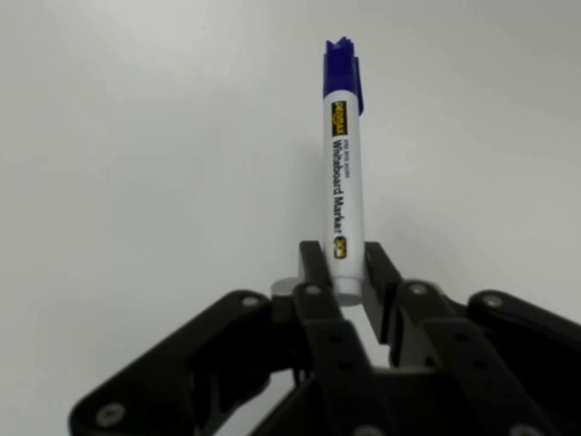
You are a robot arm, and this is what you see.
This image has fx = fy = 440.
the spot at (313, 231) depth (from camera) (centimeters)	30.5
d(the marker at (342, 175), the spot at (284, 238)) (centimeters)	13.8
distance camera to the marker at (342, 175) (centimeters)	17.4
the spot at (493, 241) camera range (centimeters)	29.0
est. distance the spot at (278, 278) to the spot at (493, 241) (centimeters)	14.0
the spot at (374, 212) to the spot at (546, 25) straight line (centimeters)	16.9
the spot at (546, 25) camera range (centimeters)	30.7
